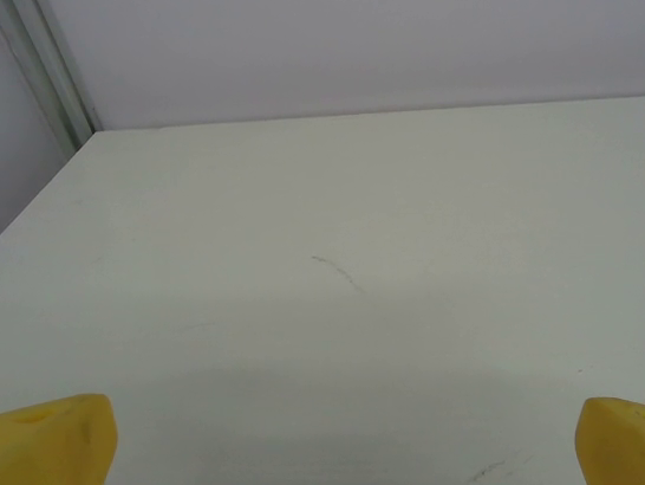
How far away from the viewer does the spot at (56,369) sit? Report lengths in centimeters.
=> It's 23.6 centimeters away.
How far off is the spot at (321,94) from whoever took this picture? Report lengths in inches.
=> I'd say 16.7 inches.
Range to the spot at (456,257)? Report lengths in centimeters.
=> Roughly 26.6 centimeters.
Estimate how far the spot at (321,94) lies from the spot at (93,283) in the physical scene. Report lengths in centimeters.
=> 25.3 centimeters
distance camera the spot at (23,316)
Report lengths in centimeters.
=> Somewhere near 26.9 centimeters.
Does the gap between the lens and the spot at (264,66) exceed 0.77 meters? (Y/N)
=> N.
